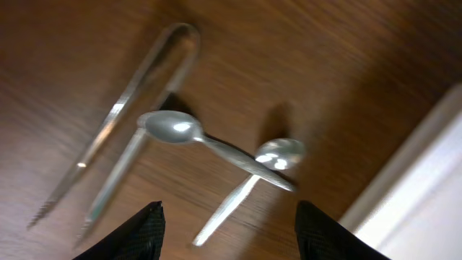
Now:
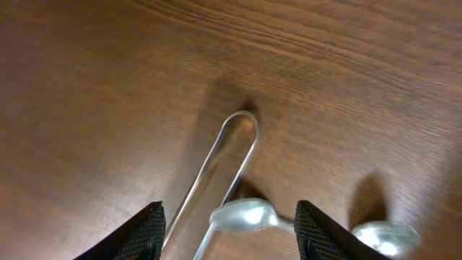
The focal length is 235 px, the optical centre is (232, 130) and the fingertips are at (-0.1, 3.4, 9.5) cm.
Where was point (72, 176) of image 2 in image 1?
out of view
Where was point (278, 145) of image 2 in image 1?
[211, 68]
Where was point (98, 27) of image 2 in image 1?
out of view
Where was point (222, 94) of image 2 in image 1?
[170, 11]
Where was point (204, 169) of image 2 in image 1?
[140, 82]
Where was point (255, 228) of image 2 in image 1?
[181, 141]
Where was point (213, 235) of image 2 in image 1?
[141, 146]
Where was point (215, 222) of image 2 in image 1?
[144, 127]
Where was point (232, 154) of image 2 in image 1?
[168, 70]
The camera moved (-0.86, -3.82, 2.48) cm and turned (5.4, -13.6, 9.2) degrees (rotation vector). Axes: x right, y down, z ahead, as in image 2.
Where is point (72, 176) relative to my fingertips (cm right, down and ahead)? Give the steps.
Match in image 1: out of view, so can't triangulate
Depth by eye ≈ 19.2 cm
Right of the camera = (x - centre x) × depth / focal length = (72 - 232) × 19.2 / 235 = -13.1 cm
Down from the camera = (y - centre y) × depth / focal length = (176 - 130) × 19.2 / 235 = 3.8 cm
Offset = (right, down, depth) - fingertips = (-13.1, 3.8, 19.2) - (-0.1, 3.4, 9.5) = (-13.0, 0.4, 9.7) cm
Would closing now pinch that exact spot? no
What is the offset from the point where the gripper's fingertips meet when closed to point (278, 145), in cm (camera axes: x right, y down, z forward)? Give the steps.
Match in image 1: (211, 68)
Lens distortion: small
Without the rotation = (211, 68) rotated by (-5.4, 13.6, -9.2) degrees = (259, 91)
Parallax in y = 91 - 145 = -54 px
Pixels from centre = 91 - 130 = -39 px
Depth = (focal length × move down - pixels from centre × move ahead) / parallax = (235 × (-3.82) - (-39) × 2.48) / (-54) = (-897.7 - (-96.72)) / (-54) = -800.98 / (-54) = 14.8 cm
Right of the camera = (x - centre x) × depth / focal length = (278 - 232) × 14.8 / 235 = 2.9 cm
Down from the camera = (y - centre y) × depth / focal length = (145 - 130) × 14.8 / 235 = 0.9 cm
Offset = (right, down, depth) - fingertips = (2.9, 0.9, 14.8) - (-0.1, 3.4, 9.5) = (3.0, -2.5, 5.3) cm
Would closing now pinch that exact spot? no
